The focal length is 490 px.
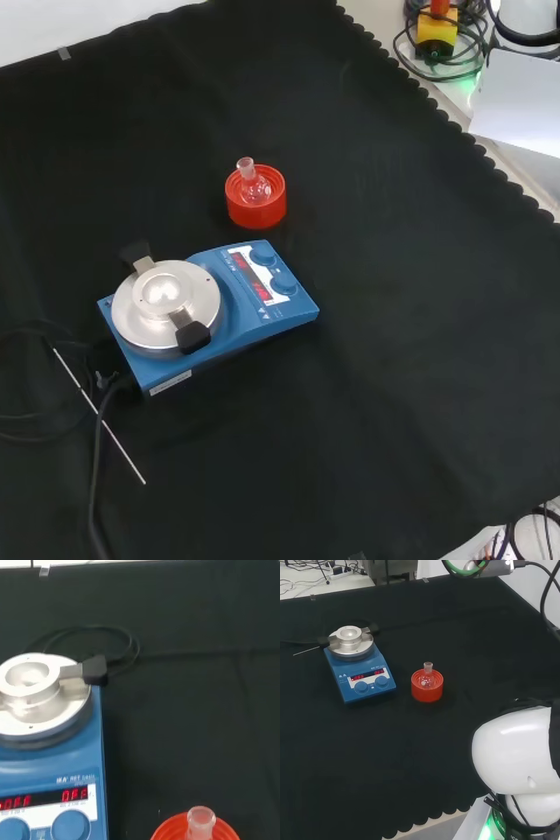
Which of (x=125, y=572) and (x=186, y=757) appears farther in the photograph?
(x=125, y=572)

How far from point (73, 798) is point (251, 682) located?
0.33 metres

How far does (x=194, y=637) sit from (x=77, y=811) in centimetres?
39.8

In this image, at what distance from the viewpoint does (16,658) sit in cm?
61.2

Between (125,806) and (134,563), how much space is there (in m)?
0.59

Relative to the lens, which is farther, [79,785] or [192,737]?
[192,737]

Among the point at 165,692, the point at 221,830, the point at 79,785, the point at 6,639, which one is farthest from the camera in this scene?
the point at 6,639

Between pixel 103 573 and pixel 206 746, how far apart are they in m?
0.50

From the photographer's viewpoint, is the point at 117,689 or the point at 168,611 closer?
the point at 117,689

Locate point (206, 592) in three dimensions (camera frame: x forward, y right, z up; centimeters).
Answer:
(91.8, 12.5, 20.5)

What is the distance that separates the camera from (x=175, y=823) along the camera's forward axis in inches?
19.91

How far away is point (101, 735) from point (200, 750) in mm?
135

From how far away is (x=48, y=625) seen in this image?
33.99 inches

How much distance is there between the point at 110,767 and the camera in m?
0.62

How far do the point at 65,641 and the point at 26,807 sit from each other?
362 millimetres

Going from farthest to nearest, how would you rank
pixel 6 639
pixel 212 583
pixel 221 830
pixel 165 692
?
pixel 212 583
pixel 6 639
pixel 165 692
pixel 221 830

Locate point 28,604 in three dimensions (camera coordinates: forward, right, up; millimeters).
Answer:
(915, -207, 178)

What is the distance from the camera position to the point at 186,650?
0.79 meters

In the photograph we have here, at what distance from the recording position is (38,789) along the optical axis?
547 millimetres

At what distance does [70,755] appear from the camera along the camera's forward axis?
0.57m

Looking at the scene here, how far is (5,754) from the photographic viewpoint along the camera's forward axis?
57.2 cm

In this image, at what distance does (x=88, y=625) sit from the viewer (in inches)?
33.72

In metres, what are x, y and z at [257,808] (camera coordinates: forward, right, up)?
(0.568, 0.137, -0.126)
